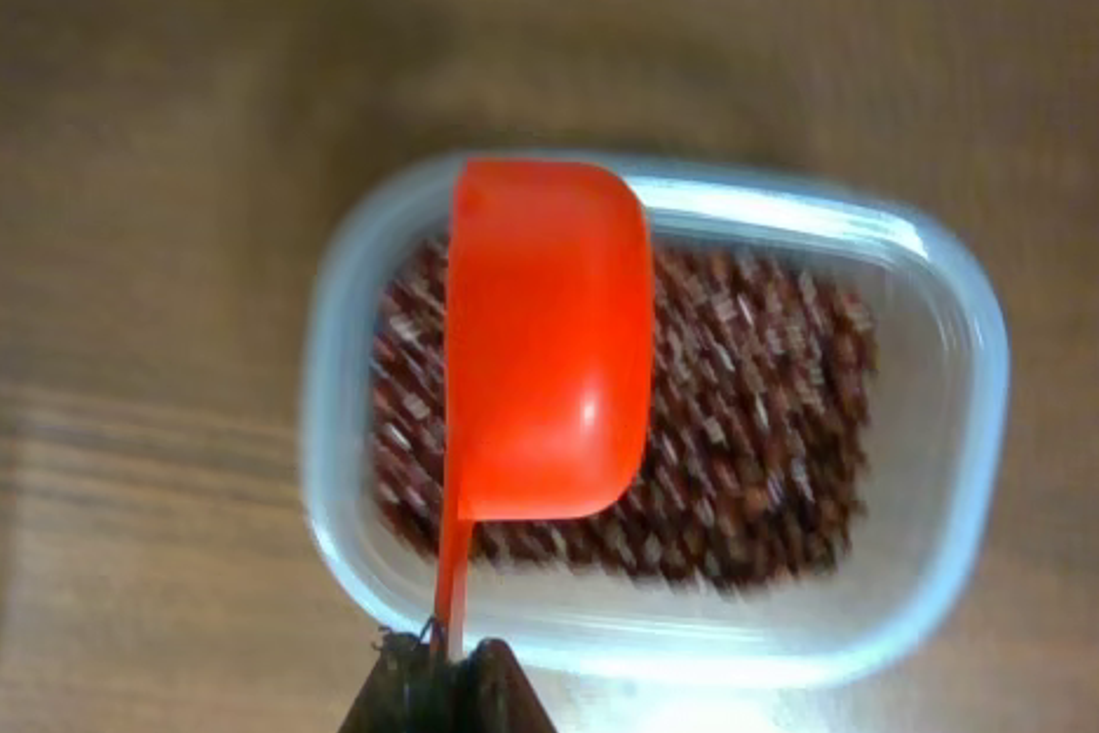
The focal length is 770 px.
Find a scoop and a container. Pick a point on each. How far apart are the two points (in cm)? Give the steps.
Scoop: pixel (548, 257), depth ≈ 9.4 cm
Container: pixel (820, 630), depth ≈ 19.1 cm
Offset in the image plane ≈ 11.0 cm
Depth offset = 19.1 - 9.4 = 9.7 cm
Distance = √(offset in the image plane² + depth offset²) = √(11.0² + 9.7²) = 14.7 cm
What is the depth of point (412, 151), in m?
0.241
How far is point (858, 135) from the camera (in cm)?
24.1
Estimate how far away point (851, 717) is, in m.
0.264
